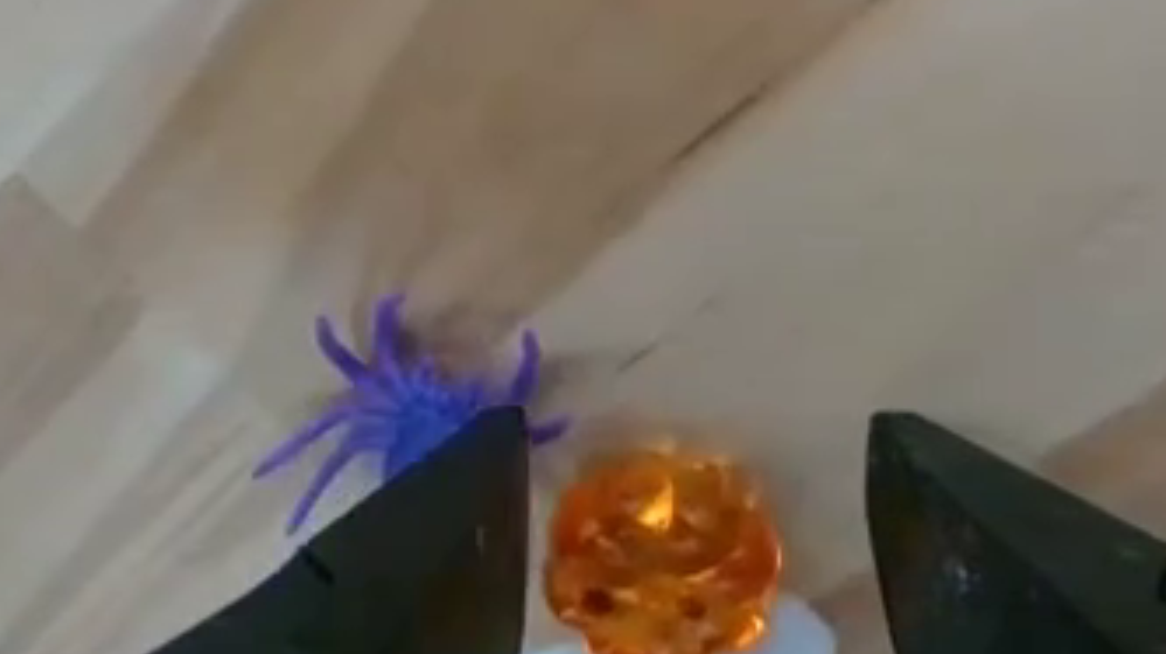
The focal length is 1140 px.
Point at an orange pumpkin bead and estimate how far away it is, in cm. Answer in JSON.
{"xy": [663, 568], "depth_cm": 11.3}
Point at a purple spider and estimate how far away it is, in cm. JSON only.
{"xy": [404, 407], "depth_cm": 11.7}
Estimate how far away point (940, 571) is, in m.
0.087
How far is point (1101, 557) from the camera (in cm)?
7.5
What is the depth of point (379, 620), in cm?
6.5
